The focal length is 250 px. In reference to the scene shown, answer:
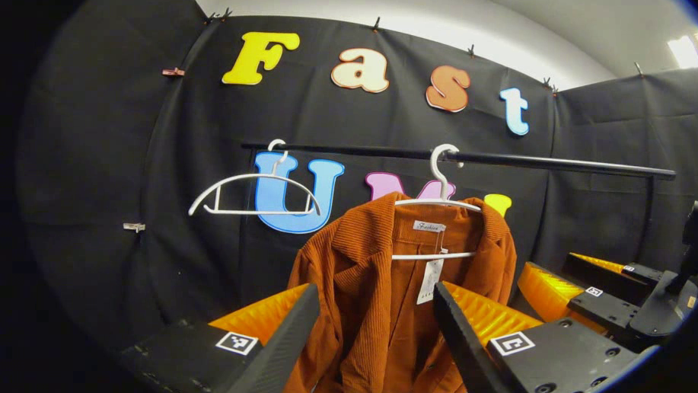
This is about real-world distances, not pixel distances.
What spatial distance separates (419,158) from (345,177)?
19.64 inches

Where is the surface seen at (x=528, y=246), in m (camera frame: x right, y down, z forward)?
(0.826, 0.294, 0.894)

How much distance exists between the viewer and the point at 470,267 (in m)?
0.351

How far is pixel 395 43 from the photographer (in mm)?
880

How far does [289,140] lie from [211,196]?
393 mm

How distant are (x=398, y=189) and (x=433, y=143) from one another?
0.253 metres

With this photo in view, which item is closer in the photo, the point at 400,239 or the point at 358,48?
the point at 400,239

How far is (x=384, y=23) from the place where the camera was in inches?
34.99

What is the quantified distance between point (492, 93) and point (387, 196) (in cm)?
94.5

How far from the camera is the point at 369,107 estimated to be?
0.868 m

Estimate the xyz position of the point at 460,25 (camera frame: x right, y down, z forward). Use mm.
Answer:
(832, -1503, 1294)

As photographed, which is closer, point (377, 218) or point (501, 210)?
point (377, 218)

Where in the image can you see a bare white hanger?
(254, 189)

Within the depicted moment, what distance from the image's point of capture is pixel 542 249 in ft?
2.781

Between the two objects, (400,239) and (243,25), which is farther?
(243,25)

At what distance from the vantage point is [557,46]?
1161mm

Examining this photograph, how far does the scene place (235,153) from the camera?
832mm

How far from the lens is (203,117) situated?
809 millimetres
